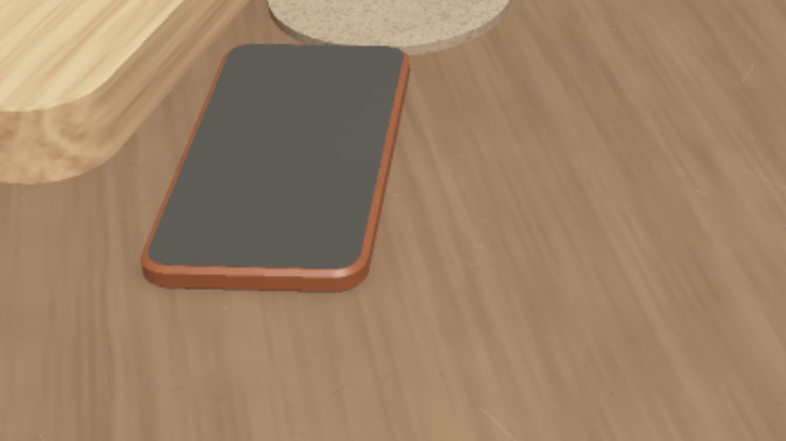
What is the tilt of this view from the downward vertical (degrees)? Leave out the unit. 56
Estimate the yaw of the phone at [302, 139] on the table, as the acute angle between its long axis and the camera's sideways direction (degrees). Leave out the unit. 84
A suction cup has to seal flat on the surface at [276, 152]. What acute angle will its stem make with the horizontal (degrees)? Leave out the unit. 90
